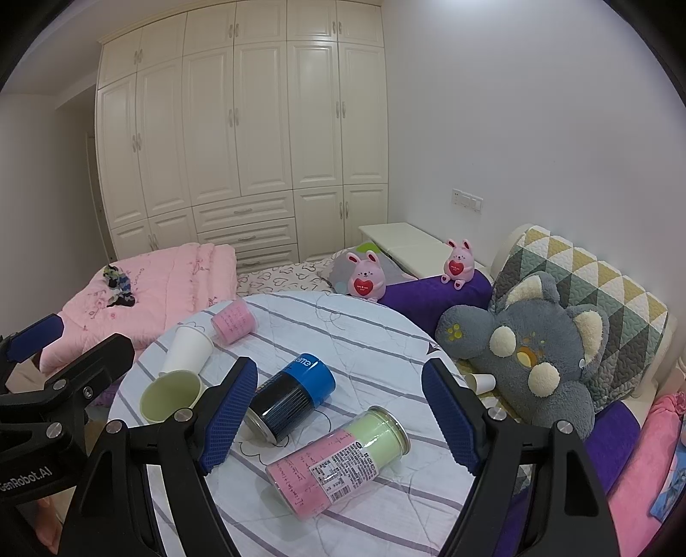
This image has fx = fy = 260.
In this photo, of pixel column 521, row 263 and pixel column 225, row 381, the one closer to the camera is pixel column 225, row 381.
Pixel column 300, row 226 is at a depth of 203 cm.
Along the camera's viewing axis, pixel column 160, row 172 is 147 cm out.
The distance between the lens and pixel column 363, row 217 is 215 cm.
Along the camera's viewing axis, pixel column 485, row 294 is 85 cm out.
A string stretched from pixel column 485, row 294 to pixel column 160, row 172 would measure 214 cm.
The camera is separated from pixel column 336, row 305 by 52 cm.
The real-world distance between pixel column 225, row 381 and pixel column 363, row 217 is approximately 218 cm.
